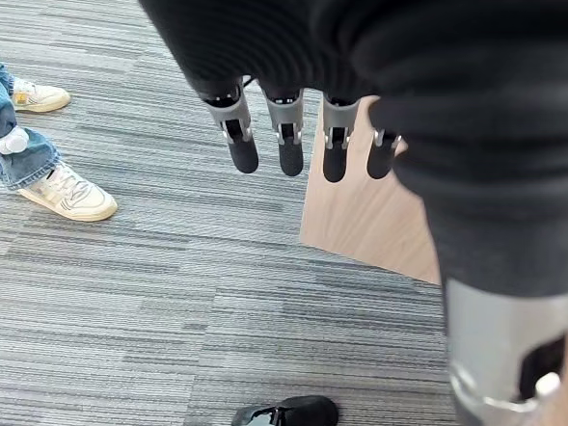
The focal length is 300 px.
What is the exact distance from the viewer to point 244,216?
0.712 m

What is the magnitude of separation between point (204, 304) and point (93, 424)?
0.243 metres

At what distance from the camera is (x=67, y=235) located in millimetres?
657

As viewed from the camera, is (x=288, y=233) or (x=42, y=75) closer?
(x=288, y=233)

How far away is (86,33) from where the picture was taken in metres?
1.149

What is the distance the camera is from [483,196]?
0.053m

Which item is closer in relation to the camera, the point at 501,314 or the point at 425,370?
the point at 501,314

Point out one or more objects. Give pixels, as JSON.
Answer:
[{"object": "pale shoe", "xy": [67, 191]}]

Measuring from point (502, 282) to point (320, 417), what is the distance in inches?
20.47

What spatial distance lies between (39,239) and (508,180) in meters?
0.807

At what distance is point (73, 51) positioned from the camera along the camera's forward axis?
1.075 m

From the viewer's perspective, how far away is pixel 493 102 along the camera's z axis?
46 millimetres

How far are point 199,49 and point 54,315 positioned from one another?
2.165 feet

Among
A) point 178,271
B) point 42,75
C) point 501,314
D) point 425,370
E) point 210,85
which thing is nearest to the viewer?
point 501,314

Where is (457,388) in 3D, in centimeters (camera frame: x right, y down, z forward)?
(4.8, 4.9, 7.7)

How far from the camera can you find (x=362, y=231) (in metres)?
0.542

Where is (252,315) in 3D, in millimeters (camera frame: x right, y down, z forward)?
(-61, 199, 572)

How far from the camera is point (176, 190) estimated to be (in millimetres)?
748
